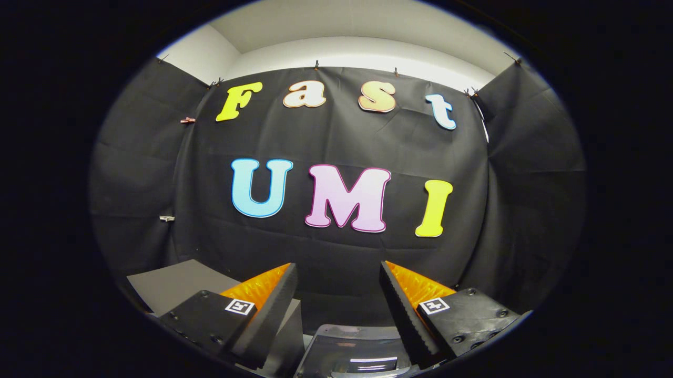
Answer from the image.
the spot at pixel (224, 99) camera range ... 71.3cm.
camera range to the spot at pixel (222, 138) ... 72.2cm.
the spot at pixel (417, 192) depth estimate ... 71.9cm.
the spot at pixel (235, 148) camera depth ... 72.7cm.
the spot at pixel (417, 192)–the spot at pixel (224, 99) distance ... 129.3cm.
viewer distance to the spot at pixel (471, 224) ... 70.5cm.
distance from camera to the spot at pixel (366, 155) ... 73.2cm.
